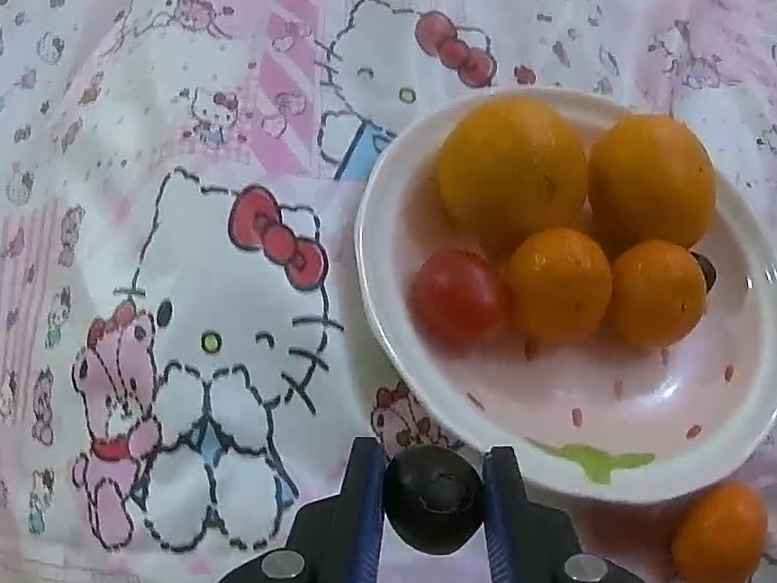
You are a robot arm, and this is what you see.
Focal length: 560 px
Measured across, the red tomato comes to 1.3 inches.
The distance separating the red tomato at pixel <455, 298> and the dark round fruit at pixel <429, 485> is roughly 3.9 inches.
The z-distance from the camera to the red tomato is 7.7 inches.
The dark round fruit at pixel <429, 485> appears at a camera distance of 4.2 inches.
